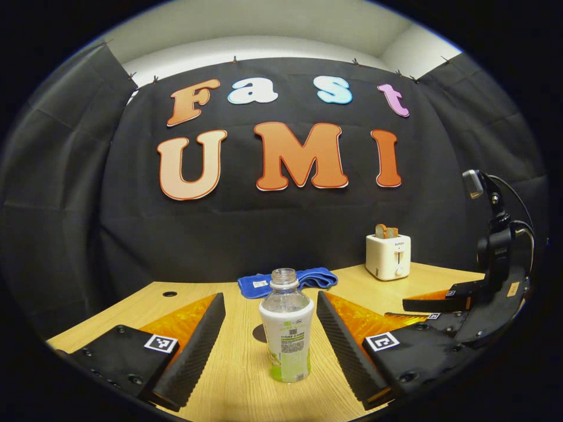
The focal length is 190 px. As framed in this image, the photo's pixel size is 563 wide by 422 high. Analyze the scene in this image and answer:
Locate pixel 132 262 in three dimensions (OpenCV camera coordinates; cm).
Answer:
(-56.8, 22.5, 53.0)

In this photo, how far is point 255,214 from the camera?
0.605 meters

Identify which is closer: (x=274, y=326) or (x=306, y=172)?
(x=274, y=326)

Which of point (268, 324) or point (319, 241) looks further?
point (319, 241)

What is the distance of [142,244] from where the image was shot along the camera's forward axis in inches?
21.13

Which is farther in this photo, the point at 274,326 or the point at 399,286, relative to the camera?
the point at 399,286

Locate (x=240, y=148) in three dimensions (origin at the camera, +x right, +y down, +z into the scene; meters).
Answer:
(-0.137, -0.240, 0.591)

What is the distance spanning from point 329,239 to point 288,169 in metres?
0.318

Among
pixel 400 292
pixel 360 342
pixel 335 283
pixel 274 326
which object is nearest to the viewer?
pixel 360 342

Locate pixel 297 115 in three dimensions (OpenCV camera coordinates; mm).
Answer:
(65, -409, 627)

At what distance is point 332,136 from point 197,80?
716 mm

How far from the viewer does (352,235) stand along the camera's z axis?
678 millimetres

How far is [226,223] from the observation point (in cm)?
59.0

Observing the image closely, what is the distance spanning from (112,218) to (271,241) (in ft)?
2.085

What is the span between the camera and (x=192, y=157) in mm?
577

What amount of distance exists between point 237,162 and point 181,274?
49.3 centimetres

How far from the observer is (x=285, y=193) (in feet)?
2.022

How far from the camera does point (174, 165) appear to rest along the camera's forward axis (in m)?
0.565

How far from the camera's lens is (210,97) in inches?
24.41

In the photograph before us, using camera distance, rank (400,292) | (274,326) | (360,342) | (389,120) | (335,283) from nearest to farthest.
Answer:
(360,342)
(274,326)
(400,292)
(335,283)
(389,120)

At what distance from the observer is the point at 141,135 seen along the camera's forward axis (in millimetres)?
575

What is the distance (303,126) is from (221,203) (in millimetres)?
433

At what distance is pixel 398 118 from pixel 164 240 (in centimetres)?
117.7
